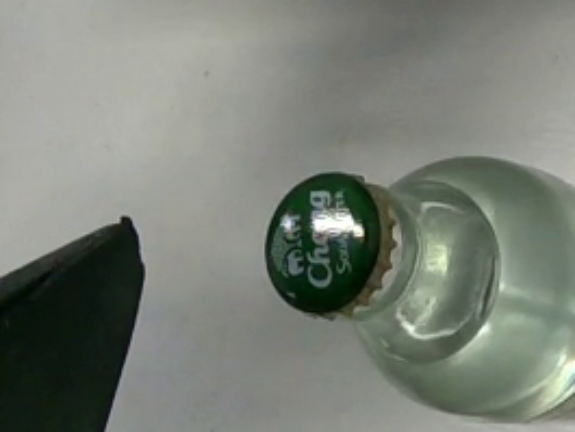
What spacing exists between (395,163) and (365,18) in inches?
2.95

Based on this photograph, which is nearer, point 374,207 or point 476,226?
point 374,207

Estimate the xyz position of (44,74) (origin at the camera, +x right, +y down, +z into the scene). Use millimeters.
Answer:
(-150, -89, 551)

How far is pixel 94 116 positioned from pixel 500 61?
26.0 centimetres

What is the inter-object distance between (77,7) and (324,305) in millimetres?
436

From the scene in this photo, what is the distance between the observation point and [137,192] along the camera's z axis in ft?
1.54

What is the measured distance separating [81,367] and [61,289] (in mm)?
14

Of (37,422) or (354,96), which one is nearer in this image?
(37,422)

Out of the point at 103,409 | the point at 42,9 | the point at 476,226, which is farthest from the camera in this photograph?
the point at 42,9

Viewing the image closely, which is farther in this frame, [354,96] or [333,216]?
[354,96]

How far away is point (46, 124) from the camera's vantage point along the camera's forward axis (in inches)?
21.17

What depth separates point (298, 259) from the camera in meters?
0.16

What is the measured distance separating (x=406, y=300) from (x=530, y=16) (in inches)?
8.10

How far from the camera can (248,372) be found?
0.39 metres

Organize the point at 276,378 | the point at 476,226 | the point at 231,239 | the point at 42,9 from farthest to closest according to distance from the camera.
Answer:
1. the point at 42,9
2. the point at 231,239
3. the point at 276,378
4. the point at 476,226

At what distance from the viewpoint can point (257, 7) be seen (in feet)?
1.43

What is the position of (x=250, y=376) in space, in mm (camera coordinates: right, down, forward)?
(-15, 70, 391)

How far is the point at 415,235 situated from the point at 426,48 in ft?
0.71

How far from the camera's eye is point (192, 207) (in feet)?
1.44

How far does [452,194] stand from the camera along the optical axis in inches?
7.26

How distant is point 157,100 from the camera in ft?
1.55

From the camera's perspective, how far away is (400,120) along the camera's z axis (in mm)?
364

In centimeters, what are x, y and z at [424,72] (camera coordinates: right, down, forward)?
(5.9, -6.2, 36.0)
